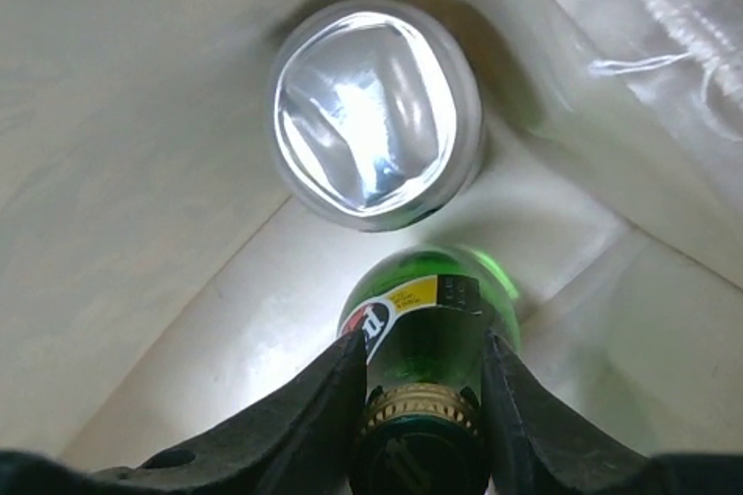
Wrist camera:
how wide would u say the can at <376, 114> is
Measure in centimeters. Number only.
5.1
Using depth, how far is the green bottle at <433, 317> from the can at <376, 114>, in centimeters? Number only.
5.1
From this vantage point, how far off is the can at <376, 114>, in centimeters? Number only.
14.6
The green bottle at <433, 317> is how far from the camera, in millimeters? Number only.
154
